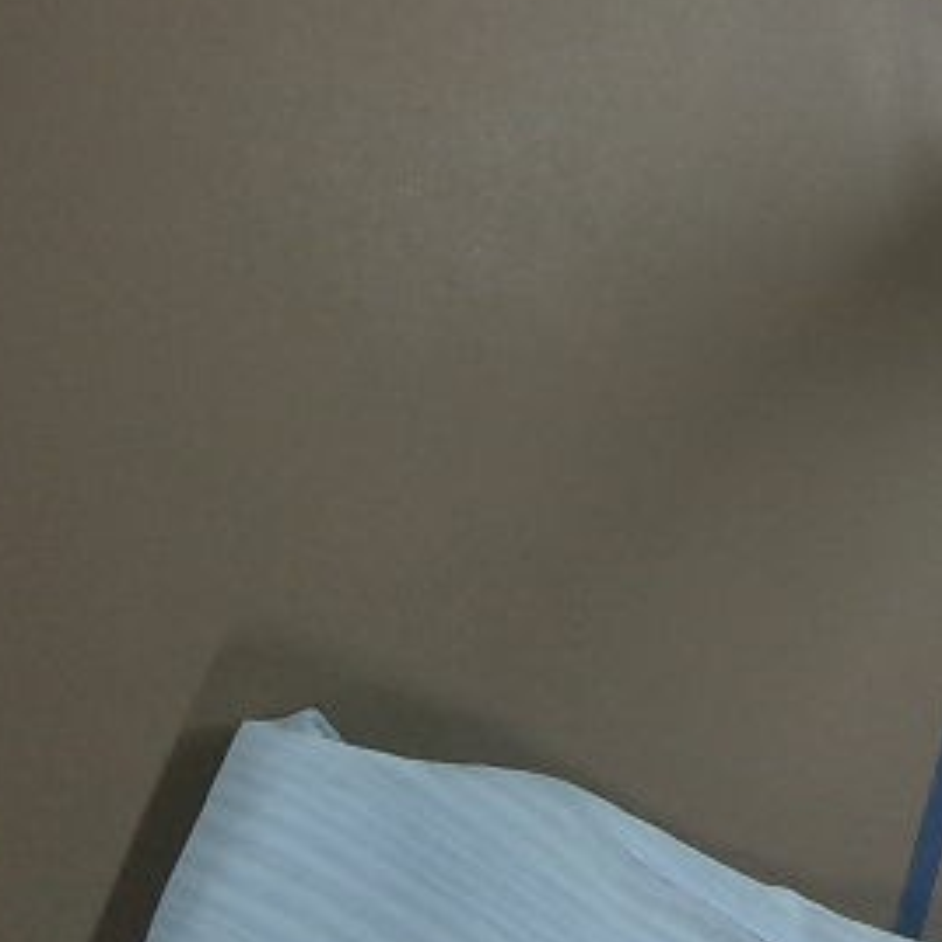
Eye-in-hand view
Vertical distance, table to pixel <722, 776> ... 0.00 metres.
